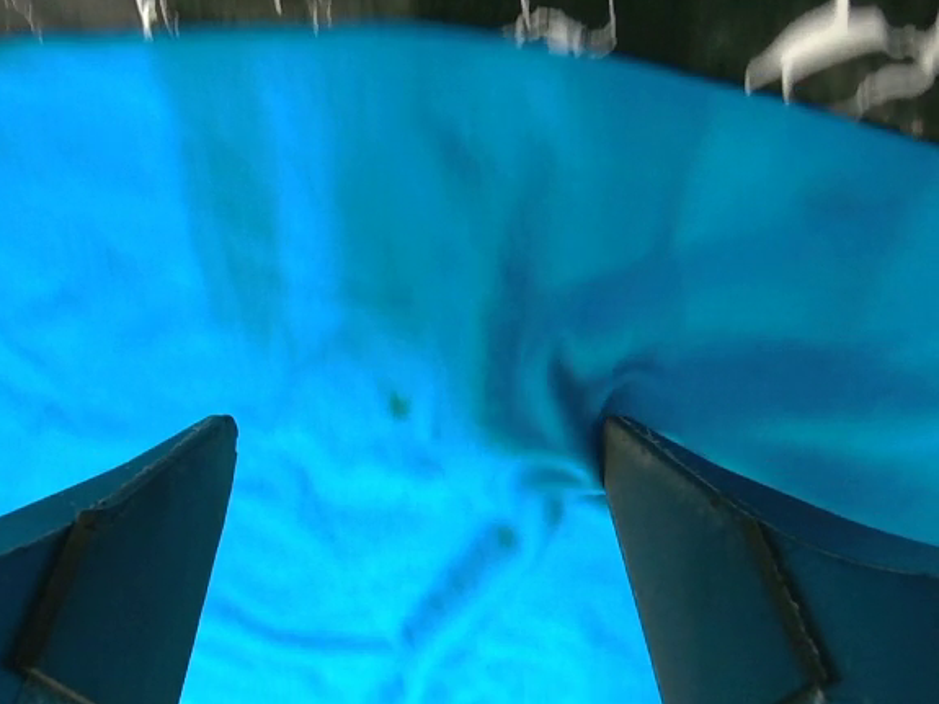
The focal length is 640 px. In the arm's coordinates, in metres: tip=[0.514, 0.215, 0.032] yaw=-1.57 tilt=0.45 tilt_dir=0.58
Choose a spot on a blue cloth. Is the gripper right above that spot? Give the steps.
Blue cloth: pixel (418, 252)
Going straight down, the gripper lands at: (431, 392)
Offset right in the image ≈ -0.003 m
Offset up in the image ≈ 0.038 m
Image right, in the arm's axes = (cos(yaw), sin(yaw)) = (cos(-1.57), sin(-1.57)) = (0.001, -1.000)
Image up, in the arm's axes = (-sin(yaw), cos(yaw)) = (1.000, 0.001)
Move = offset right × image right + offset up × image up = -0.003 × (0.001, -1.000) + 0.038 × (1.000, 0.001) = (0.038, 0.003) m
Goal = tip + move = (0.514, 0.215) + (0.038, 0.003) = (0.552, 0.218) m
Length of the move = √(0.038² + 0.003²) = 0.038 m
Lined up (within 0.02 m)? 0.038 ≥ 0.02, so no
